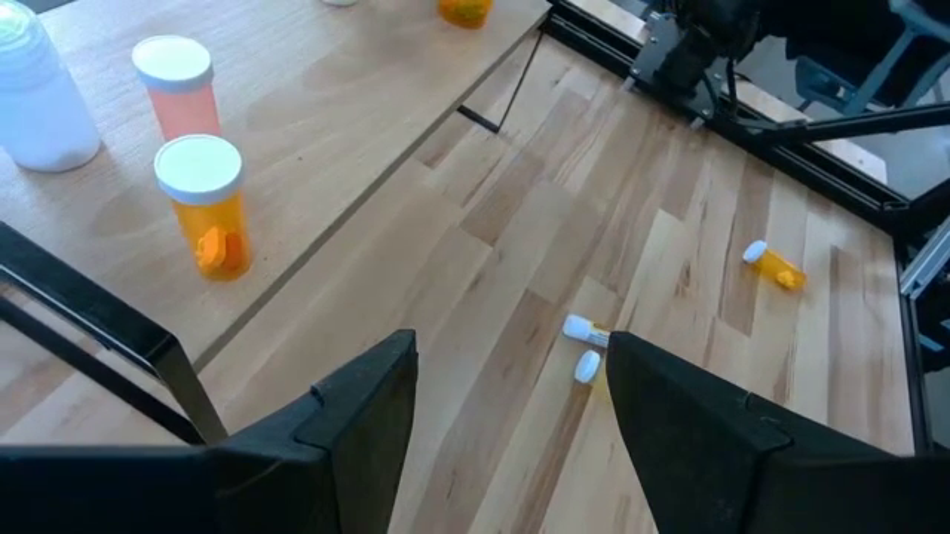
**If the camera image were accidentally flipped horizontally twice, which side of the gripper would the white bottle at (x=51, y=141) be on, right or left?**
Left.

**Is the horizontal gap from the white cap at (x=199, y=175) to the left edge bigger than half the image width?**
No.

